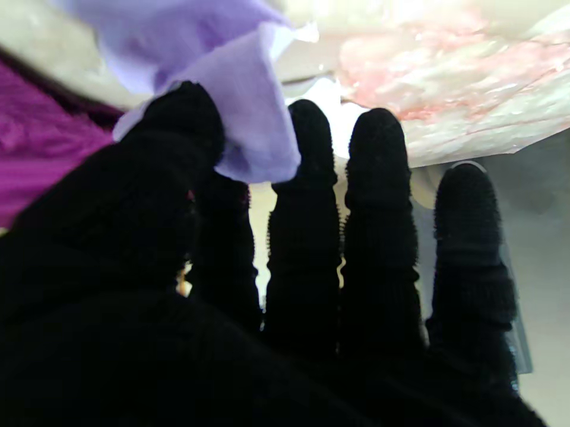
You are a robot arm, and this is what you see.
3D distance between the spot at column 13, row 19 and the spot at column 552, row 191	75.2 centimetres
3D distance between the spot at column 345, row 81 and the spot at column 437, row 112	13.9 centimetres
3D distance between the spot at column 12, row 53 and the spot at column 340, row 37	15.0 centimetres
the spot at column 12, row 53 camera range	14.0 centimetres
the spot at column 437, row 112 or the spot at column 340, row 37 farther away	the spot at column 437, row 112
